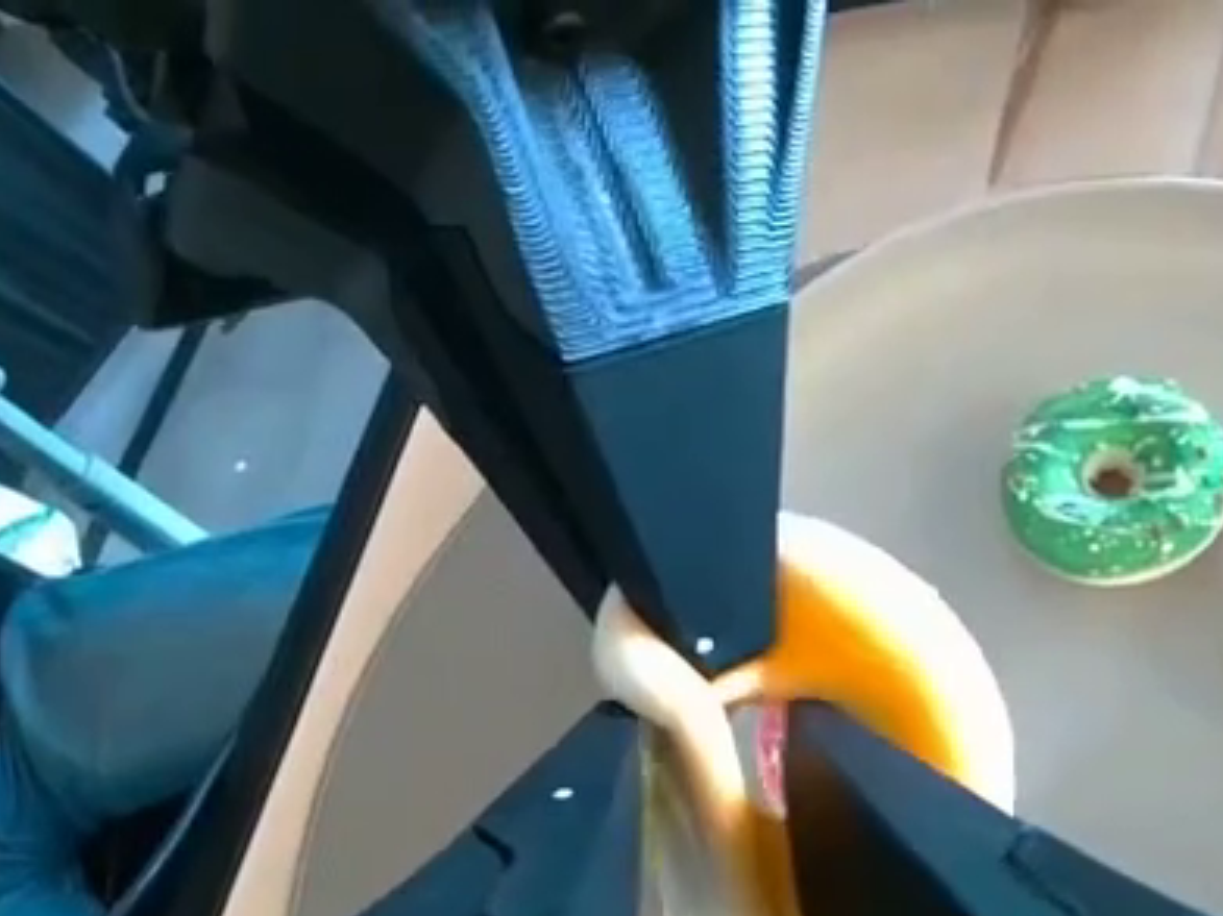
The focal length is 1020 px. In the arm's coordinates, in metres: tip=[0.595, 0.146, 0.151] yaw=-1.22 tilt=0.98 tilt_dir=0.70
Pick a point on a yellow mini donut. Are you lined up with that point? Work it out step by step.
Yellow mini donut: at (902, 664)
Spot straight below the gripper: (723, 742)
Error right in the picture ≈ 0.019 m
Error up in the picture ≈ 0.007 m
Picture right, in the arm's axes = (cos(yaw), sin(yaw)) = (cos(-1.22), sin(-1.22)) = (0.344, -0.939)
Picture up, in the arm's axes = (-sin(yaw), cos(yaw)) = (0.939, 0.344)
Move = error right * picture right + error up * picture up = 0.019 * (0.344, -0.939) + 0.007 * (0.939, 0.344) = (0.013, -0.015) m
Goal = tip + move = (0.595, 0.146) + (0.013, -0.015) = (0.608, 0.131) m
Distance to move = sqrt(0.013^2 + (-0.015)^2) = 0.01985 m
Lined up (within 0.02 m)? 0.01985 < 0.02, so yes
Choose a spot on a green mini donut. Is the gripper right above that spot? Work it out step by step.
Green mini donut: at (1121, 476)
Spot straight below the gripper: (723, 742)
Error right in the picture ≈ 0.054 m
Error up in the picture ≈ 0.097 m
Picture right, in the arm's axes = (cos(yaw), sin(yaw)) = (cos(-1.22), sin(-1.22)) = (0.344, -0.939)
Picture up, in the arm's axes = (-sin(yaw), cos(yaw)) = (0.939, 0.344)
Move = error right * picture right + error up * picture up = 0.054 * (0.344, -0.939) + 0.097 * (0.939, 0.344) = (0.110, -0.017) m
Goal = tip + move = (0.595, 0.146) + (0.110, -0.017) = (0.705, 0.129) m
Distance to move = sqrt(0.110^2 + (-0.017)^2) = 0.111 m
Lined up (within 0.02 m)? 0.111 >= 0.02, so no
